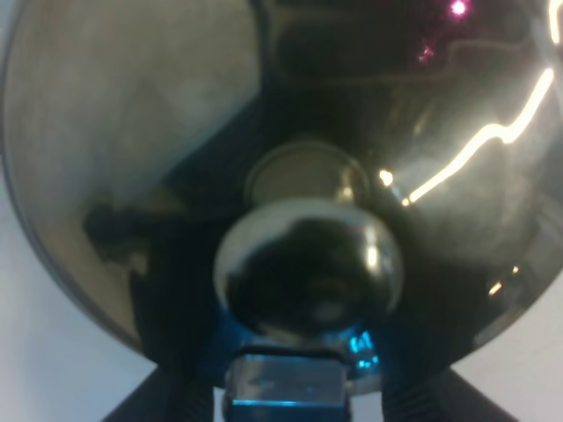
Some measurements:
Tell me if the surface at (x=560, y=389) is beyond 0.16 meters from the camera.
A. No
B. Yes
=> B
